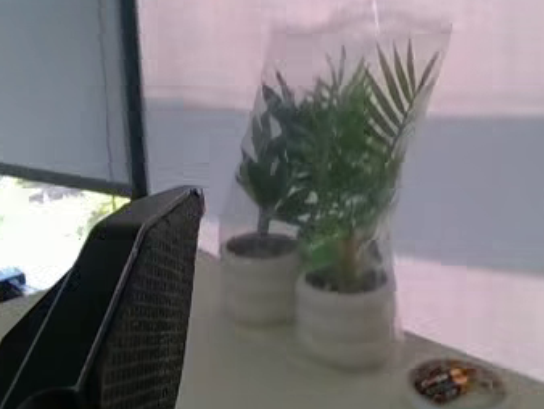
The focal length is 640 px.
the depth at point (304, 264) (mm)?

Around 607 millimetres

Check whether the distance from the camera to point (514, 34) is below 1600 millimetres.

Yes

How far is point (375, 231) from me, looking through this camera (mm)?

Around 625 millimetres

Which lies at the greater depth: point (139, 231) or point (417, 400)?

Point (417, 400)

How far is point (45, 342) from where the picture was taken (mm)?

Around 64 millimetres

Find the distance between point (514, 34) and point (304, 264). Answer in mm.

Around 352 millimetres

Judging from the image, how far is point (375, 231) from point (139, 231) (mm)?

Around 560 millimetres

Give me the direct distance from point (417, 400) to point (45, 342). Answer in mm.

Around 485 millimetres

